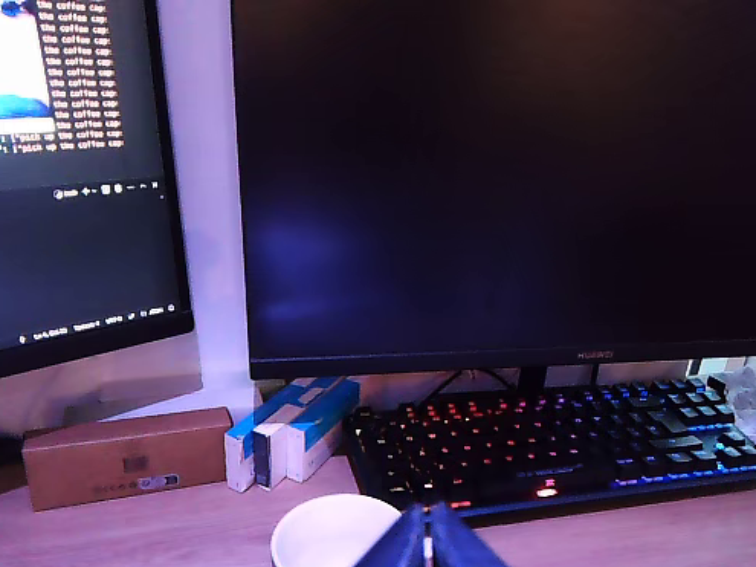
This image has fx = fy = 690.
How wide does the cardboard box @ (x=93, y=462) measure?
Answer: Maybe 5.8 cm.
Along the viewing direction, how far away is the cardboard box @ (x=93, y=462)?
Answer: The camera is 51.6 cm from the cardboard box @ (x=93, y=462).
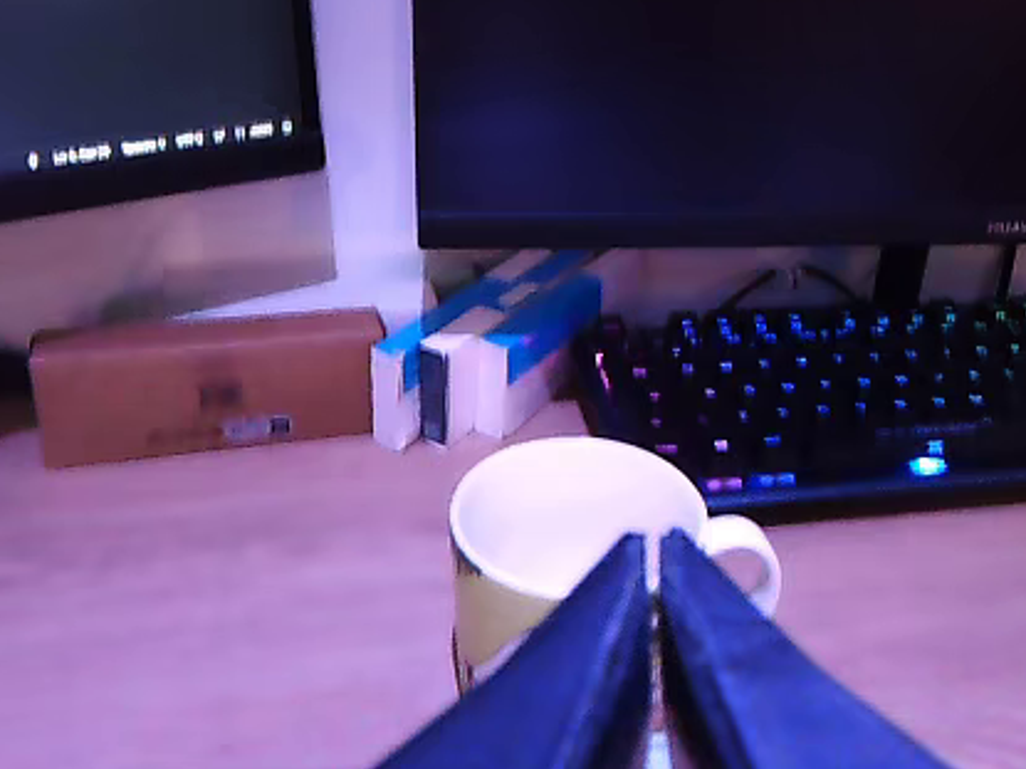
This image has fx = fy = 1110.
Along the viewing direction, how far away is the cardboard box @ (x=122, y=394)?
Answer: The camera is 48.2 cm from the cardboard box @ (x=122, y=394).
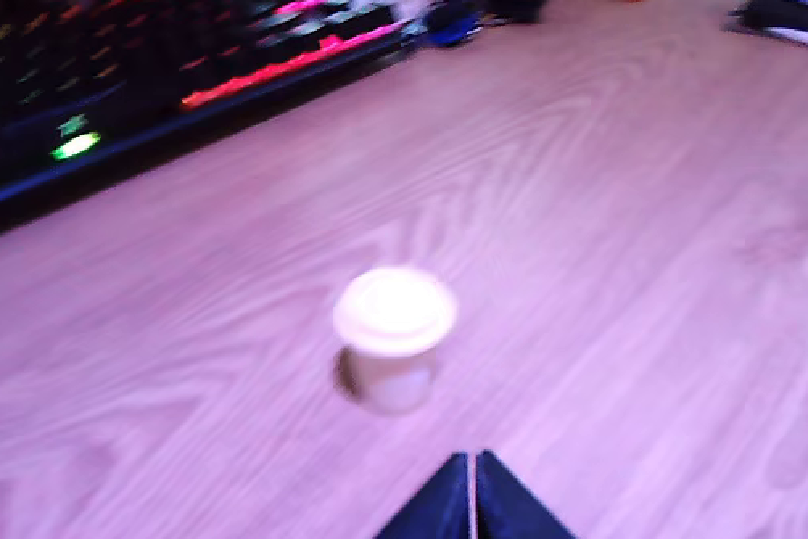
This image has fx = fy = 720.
Along the viewing direction, how far away is the cup @ (x=395, y=314)?
Answer: The camera is 22.4 cm from the cup @ (x=395, y=314).
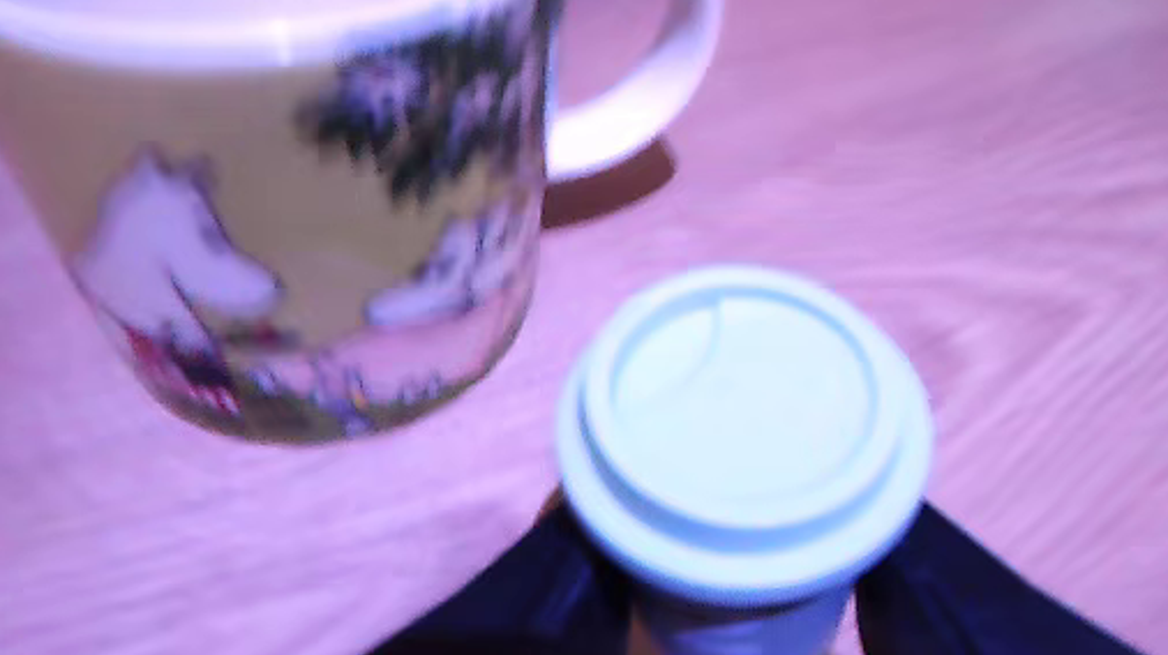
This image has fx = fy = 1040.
Along the viewing direction, how far away is the cup @ (x=746, y=425)?
Answer: The camera is 9.9 cm from the cup @ (x=746, y=425).
